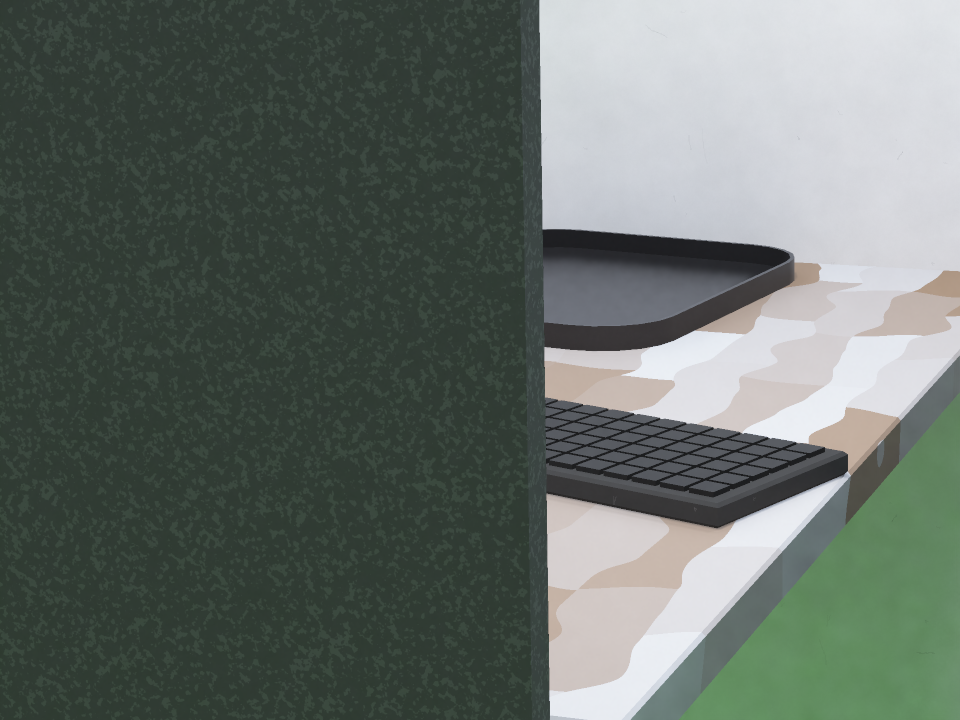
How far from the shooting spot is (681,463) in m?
1.537

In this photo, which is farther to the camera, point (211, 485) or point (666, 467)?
point (666, 467)

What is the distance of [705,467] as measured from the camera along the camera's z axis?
5.010 ft

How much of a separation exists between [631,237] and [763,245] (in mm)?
112

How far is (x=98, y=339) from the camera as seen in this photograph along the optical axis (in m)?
1.086

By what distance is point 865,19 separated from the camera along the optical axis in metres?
2.088

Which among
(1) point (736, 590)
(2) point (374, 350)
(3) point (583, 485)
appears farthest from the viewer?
(3) point (583, 485)

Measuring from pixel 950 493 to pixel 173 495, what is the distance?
1.166 meters

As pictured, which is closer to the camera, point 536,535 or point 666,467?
point 536,535

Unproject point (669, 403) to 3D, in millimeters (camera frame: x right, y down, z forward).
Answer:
(119, 27, 1733)

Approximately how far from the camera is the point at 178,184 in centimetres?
105.7

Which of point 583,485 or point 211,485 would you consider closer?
point 211,485

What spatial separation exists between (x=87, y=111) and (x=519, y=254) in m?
0.182

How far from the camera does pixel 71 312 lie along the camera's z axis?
3.567 ft

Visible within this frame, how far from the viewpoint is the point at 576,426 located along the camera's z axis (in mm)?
1617

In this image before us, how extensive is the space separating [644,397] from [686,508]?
10.78 inches

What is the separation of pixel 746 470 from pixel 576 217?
71.4 centimetres

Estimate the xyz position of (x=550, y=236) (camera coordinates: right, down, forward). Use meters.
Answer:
(0.056, -0.099, 2.211)

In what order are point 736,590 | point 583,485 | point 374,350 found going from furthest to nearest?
1. point 583,485
2. point 736,590
3. point 374,350

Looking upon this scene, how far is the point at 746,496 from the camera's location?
1.488 metres

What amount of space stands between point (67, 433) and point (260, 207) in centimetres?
13.0

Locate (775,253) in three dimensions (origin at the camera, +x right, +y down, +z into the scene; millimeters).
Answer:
(226, -81, 2117)

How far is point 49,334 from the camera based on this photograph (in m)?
1.093
